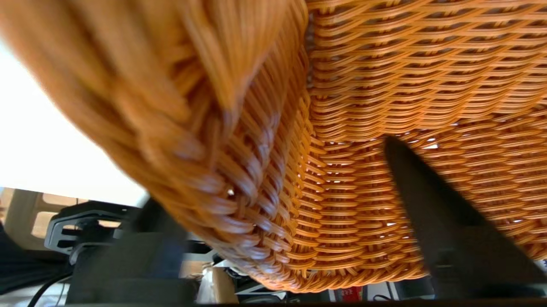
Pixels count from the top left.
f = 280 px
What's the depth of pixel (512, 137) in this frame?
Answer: Close to 6.8in.
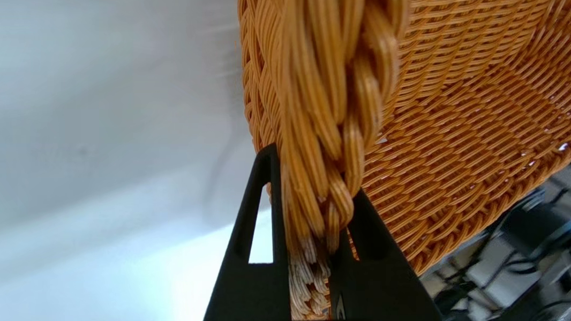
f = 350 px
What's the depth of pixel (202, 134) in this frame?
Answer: Close to 7.4in.
